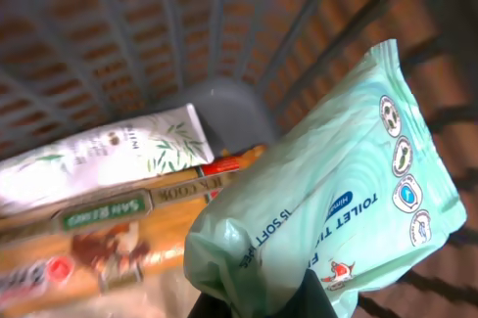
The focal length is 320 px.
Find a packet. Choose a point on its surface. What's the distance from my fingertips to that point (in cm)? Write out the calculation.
Where the fingertips would meet: pixel (253, 289), depth: about 9.5 cm
Packet: pixel (24, 268), depth: about 24.7 cm
Ahead = object depth - fingertip depth = 24.7 - 9.5 = 15.2 cm
Right of the fingertips: about -18.1 cm
Down from the fingertips: about 3.8 cm
Straight-line distance = sqrt(ahead^2 + right^2 + down^2) = sqrt(15.2^2 + (-18.1)^2 + 3.8^2) = 23.9 cm
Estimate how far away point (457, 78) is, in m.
0.148
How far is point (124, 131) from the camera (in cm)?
28.7
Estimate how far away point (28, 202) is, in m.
0.262
